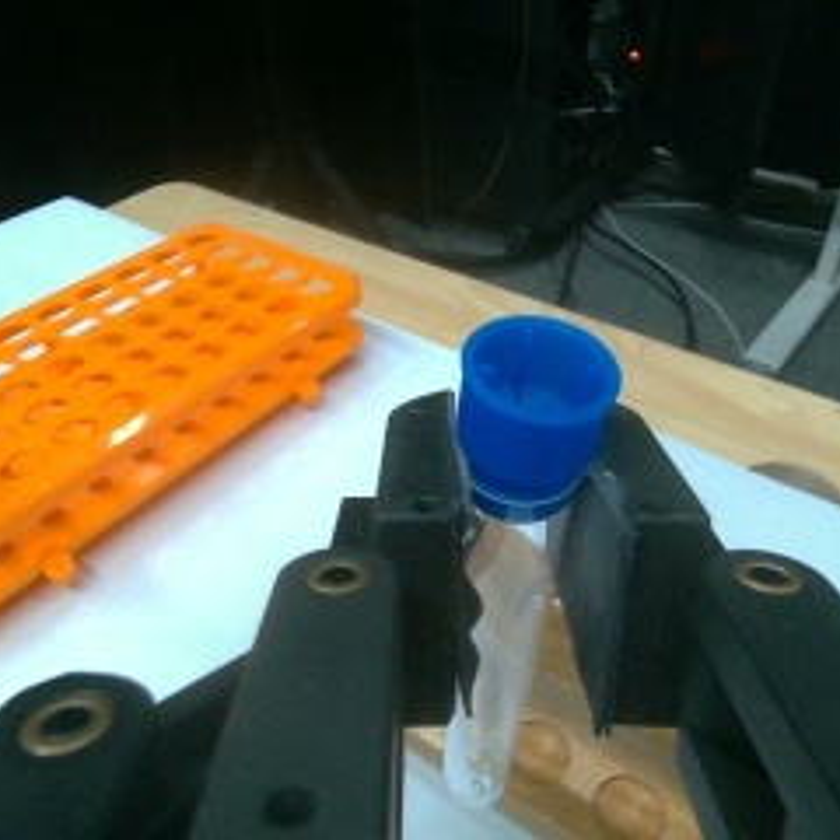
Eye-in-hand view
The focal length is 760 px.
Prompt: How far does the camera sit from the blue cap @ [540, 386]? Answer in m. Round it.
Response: 0.09 m

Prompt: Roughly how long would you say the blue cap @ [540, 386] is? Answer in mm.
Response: 23 mm

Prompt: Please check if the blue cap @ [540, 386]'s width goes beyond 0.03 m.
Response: Nope

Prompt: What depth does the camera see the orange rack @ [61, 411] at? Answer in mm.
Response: 312 mm

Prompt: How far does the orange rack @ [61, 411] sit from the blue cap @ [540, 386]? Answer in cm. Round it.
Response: 28 cm

